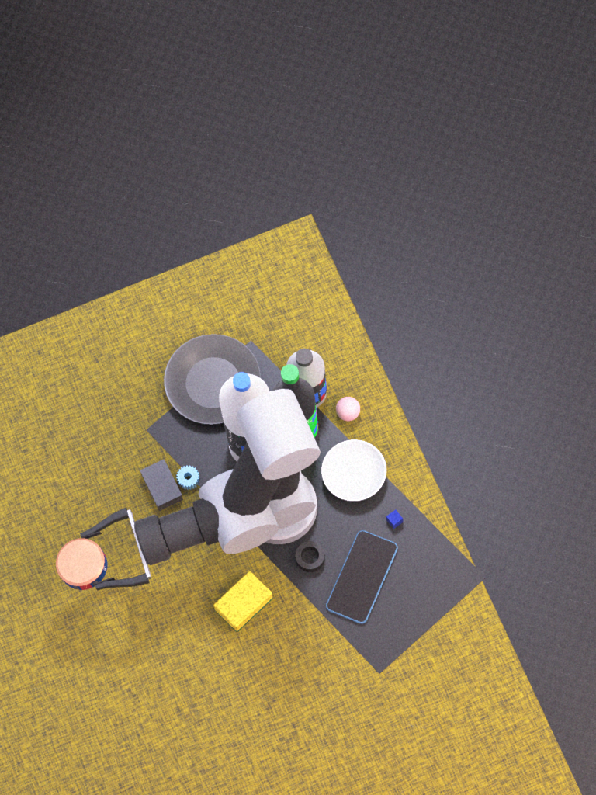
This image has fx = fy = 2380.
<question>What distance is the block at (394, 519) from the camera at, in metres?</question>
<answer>4.22m</answer>
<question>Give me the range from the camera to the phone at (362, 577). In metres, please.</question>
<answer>4.19m</answer>
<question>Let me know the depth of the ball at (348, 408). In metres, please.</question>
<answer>4.28m</answer>
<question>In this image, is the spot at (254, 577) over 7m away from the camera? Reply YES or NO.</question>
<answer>NO</answer>
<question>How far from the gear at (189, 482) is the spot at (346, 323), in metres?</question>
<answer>0.42m</answer>
